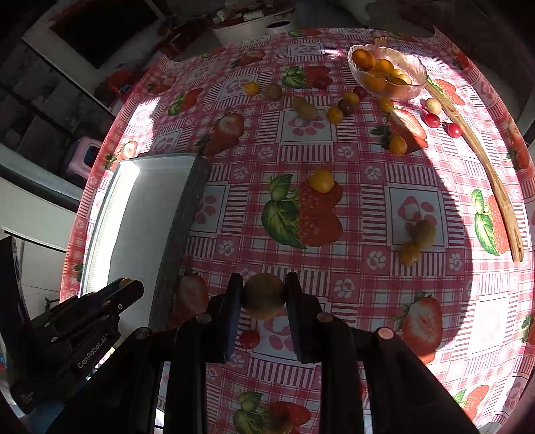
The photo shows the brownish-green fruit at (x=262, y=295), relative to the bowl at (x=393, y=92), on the left.
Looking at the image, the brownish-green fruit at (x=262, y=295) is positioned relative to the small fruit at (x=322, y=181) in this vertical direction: down.
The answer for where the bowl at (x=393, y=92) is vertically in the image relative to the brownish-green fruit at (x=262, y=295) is up.
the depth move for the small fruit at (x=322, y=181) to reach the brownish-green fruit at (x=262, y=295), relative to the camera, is closer
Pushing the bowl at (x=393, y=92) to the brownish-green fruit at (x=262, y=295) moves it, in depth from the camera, closer
